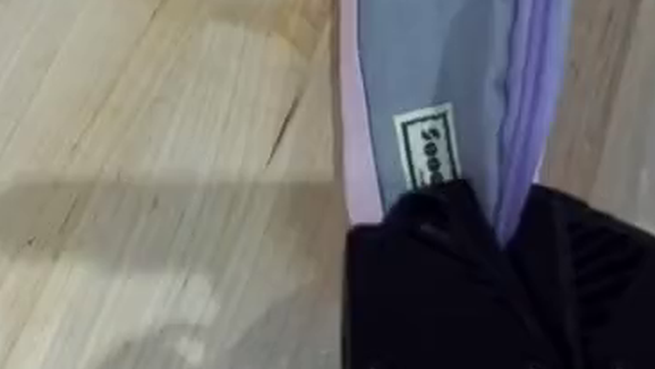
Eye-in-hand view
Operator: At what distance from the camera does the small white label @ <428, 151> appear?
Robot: 0.211 meters
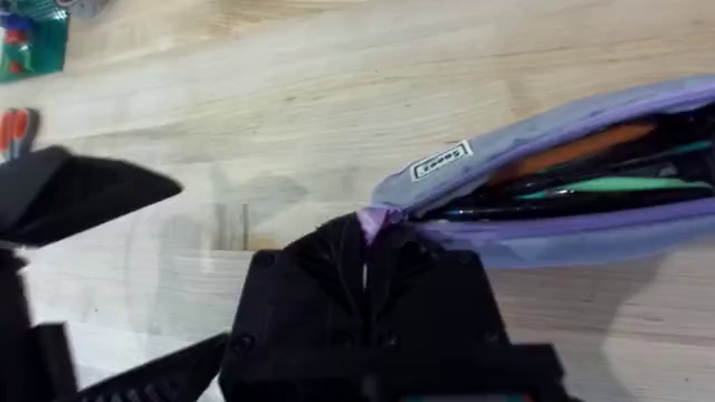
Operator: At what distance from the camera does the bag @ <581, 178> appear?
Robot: 0.226 meters
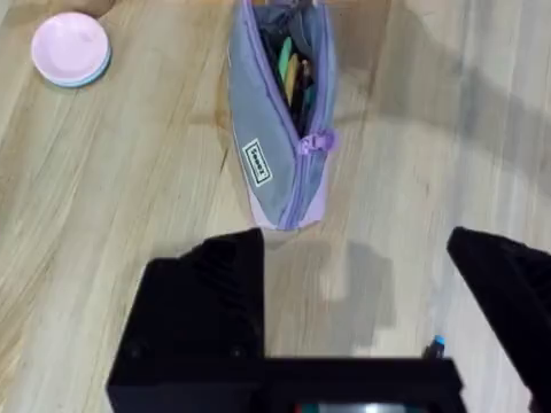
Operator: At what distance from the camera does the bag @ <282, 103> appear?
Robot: 0.347 meters
